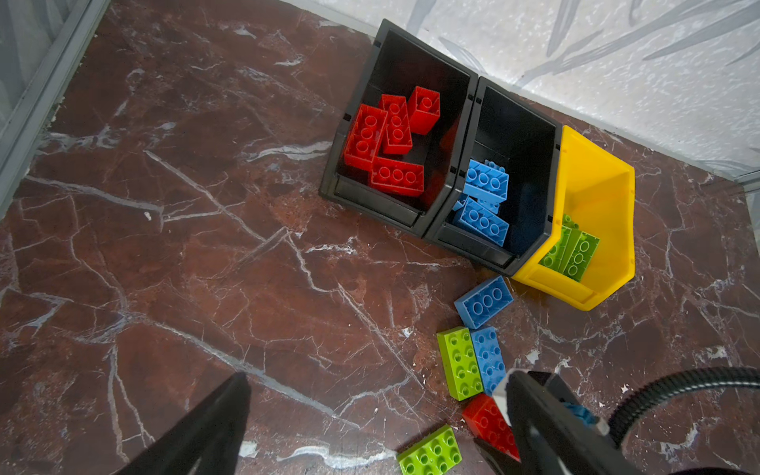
Is advancing the gripper 300 millimetres enough to take its fingertips past the lime green brick at [455, 342]? True or false? True
So in this frame, is the yellow bin at [595, 193] off to the right or the left of the gripper? right
in this photo, which way does the yellow bin at [595, 193] have to slide to end up at the lime green brick at [455, 342]: right or left? left
